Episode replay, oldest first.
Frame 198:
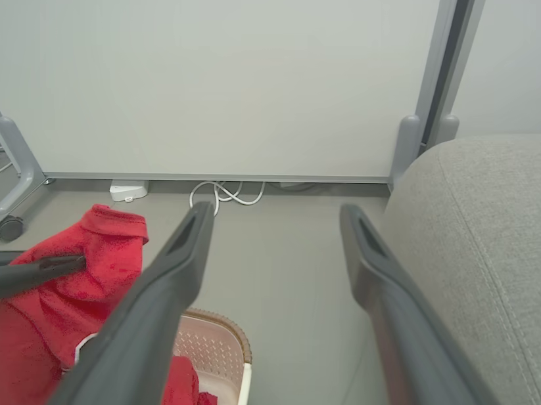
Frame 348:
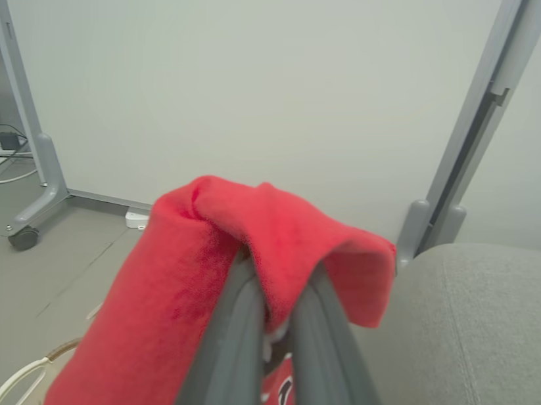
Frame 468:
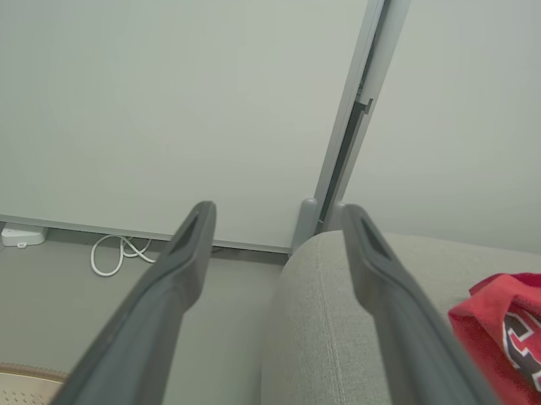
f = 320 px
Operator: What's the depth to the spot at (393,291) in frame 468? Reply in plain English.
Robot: Estimated at 7.2 cm.
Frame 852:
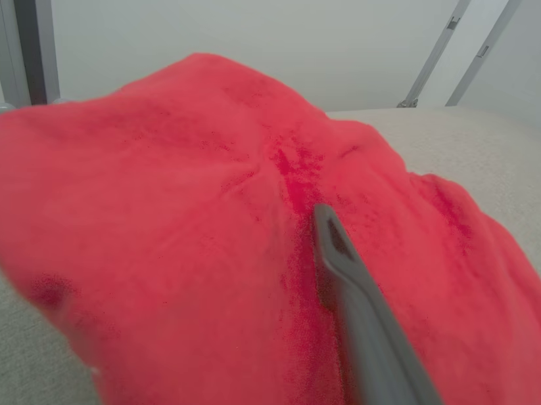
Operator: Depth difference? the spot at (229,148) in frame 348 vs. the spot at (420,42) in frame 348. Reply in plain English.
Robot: By about 19.6 cm.
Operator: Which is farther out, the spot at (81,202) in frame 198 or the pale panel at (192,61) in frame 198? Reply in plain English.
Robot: Looks like the spot at (81,202) in frame 198.
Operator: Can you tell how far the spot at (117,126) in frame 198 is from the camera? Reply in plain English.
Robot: Estimated at 75.0 cm.
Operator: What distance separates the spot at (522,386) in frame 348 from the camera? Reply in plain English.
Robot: It's 25.4 cm away.
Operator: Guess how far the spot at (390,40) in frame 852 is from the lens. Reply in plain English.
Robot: I'd say 78.6 cm.
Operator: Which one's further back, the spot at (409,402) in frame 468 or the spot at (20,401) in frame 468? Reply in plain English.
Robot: the spot at (20,401) in frame 468
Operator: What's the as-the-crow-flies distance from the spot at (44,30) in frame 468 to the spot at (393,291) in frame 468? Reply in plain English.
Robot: Somewhere around 75.0 cm.
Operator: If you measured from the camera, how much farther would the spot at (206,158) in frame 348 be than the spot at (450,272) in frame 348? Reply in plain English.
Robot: 37.2 cm more distance.
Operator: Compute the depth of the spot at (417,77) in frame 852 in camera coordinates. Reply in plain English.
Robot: It's 97.1 cm away.
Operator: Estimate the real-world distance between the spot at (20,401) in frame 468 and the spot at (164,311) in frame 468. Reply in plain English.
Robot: 55.0 cm or so.
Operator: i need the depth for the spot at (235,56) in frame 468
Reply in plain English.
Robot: Close to 61.1 cm.
